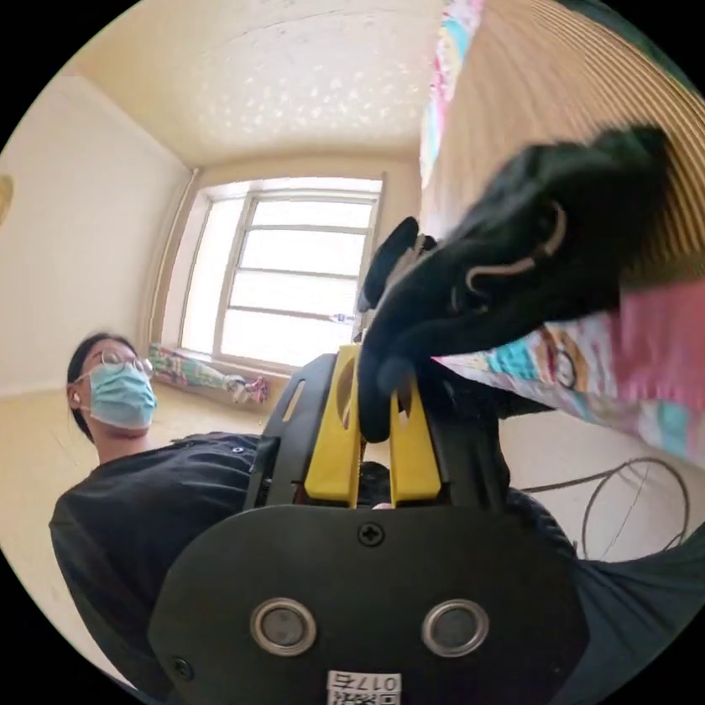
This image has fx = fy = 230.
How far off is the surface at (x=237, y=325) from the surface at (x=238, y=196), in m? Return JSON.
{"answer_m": 1.79}

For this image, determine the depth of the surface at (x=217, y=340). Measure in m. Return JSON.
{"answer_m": 2.58}

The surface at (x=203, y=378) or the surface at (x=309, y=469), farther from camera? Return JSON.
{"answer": "surface at (x=203, y=378)"}

